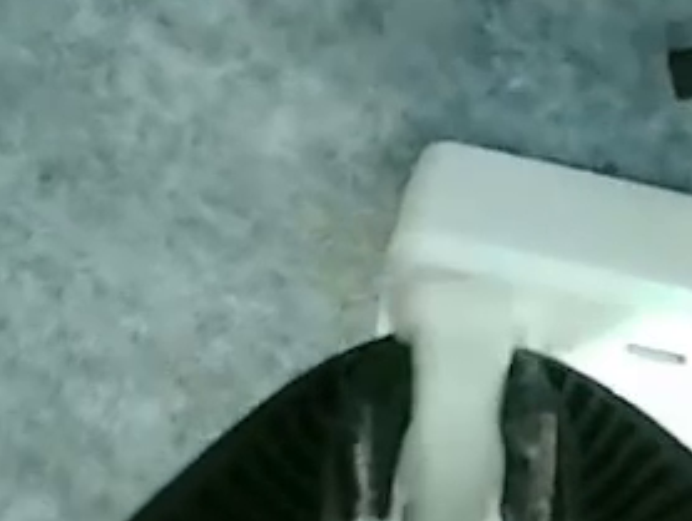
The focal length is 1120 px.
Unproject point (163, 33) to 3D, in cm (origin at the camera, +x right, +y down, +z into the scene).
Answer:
(-1.5, -1.9, 9.7)

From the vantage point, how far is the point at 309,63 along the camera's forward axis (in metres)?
0.099

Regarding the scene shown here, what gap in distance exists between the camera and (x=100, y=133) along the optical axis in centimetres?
10.5

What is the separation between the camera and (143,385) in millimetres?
131

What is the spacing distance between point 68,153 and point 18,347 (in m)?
0.032

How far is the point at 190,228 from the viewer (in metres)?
0.111

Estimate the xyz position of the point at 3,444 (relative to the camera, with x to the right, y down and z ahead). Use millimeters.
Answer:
(-41, 22, 149)

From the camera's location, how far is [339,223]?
0.359 ft

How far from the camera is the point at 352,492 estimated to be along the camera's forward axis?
0.112 meters

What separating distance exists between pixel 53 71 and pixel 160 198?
0.60 inches

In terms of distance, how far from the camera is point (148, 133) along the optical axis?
4.09 inches

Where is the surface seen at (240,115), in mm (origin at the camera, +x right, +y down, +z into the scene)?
(-9, -13, 102)

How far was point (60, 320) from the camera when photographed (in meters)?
0.126

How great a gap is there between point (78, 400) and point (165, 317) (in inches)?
0.84

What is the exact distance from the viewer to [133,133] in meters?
0.104

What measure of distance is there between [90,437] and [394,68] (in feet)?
0.216

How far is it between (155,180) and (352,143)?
18 millimetres
